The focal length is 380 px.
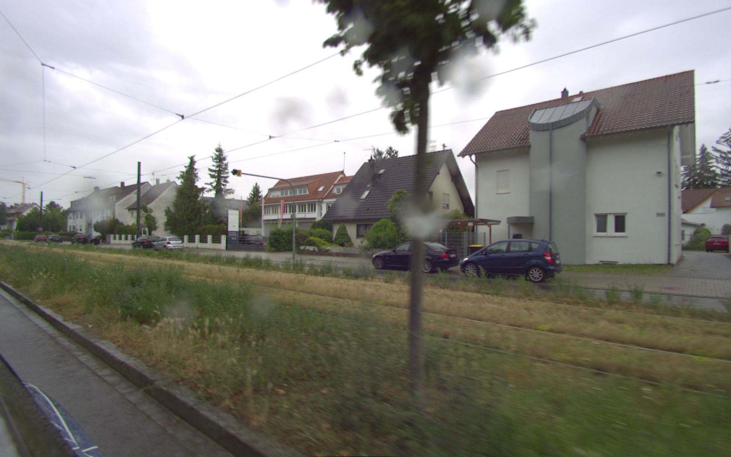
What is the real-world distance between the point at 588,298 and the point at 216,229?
34625mm

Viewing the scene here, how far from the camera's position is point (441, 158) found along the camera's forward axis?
109 ft

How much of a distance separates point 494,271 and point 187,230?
38625mm

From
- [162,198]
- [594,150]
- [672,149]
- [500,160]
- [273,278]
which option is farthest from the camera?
[162,198]

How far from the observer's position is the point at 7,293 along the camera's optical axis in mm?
9537

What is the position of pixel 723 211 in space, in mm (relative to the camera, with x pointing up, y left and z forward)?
(2159, -49720, 52001)

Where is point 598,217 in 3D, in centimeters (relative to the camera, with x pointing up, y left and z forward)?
(52, -1324, 2106)

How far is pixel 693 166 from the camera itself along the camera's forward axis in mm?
27095

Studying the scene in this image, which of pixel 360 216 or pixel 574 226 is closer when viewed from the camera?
pixel 574 226

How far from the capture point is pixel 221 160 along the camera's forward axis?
44.1 meters

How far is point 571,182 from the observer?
20663 mm

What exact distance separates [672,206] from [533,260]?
10.3 m

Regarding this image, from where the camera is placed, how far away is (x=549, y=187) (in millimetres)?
21130

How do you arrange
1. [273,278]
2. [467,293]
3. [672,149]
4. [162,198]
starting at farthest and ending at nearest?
[162,198] > [672,149] > [273,278] > [467,293]

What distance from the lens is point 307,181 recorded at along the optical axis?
2910 inches

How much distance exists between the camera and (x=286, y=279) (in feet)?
43.9

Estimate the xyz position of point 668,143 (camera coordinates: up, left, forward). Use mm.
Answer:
(4053, -15428, 18976)

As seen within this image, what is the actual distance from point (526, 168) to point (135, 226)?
61816mm

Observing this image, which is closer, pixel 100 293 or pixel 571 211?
pixel 100 293

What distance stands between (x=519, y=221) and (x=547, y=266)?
27.4ft

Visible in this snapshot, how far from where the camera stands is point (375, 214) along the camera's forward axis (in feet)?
103

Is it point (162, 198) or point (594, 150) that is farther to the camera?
point (162, 198)

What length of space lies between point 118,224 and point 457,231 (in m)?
58.9
